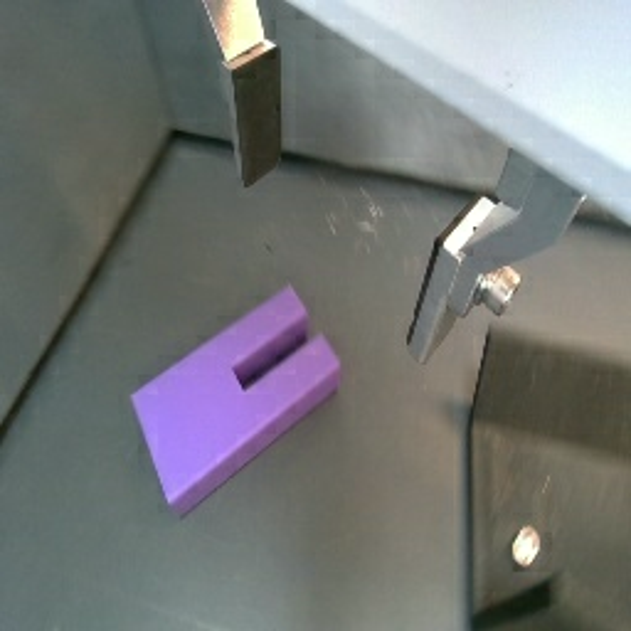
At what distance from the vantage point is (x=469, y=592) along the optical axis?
179 millimetres

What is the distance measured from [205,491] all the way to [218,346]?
2.29 inches

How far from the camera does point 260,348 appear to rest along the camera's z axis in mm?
216

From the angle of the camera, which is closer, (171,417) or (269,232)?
(171,417)

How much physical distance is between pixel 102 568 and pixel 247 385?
0.096 metres

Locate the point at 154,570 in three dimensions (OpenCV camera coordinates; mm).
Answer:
(-73, 90, 182)

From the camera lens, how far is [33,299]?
22.8 centimetres

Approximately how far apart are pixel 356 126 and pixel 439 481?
206mm

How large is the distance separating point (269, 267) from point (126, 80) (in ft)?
0.540

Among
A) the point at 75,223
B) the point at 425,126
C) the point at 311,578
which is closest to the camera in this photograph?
the point at 311,578

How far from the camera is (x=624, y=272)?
0.269m

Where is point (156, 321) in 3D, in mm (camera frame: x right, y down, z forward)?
(-97, 2, 247)

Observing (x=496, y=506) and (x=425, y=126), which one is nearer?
(x=496, y=506)

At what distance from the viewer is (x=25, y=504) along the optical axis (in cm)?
19.5

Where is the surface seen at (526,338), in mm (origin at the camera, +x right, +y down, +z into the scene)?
(113, 8, 199)

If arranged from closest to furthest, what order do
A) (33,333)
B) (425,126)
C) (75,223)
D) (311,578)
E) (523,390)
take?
1. (311,578)
2. (523,390)
3. (33,333)
4. (75,223)
5. (425,126)

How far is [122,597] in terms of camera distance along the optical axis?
0.581 feet

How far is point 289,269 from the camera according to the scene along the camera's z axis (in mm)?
268

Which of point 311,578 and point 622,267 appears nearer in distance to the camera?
point 311,578

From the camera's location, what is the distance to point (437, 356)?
23.7 centimetres

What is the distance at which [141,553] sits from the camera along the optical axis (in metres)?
0.186

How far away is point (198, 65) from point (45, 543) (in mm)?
276

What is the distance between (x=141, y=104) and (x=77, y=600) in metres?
0.262
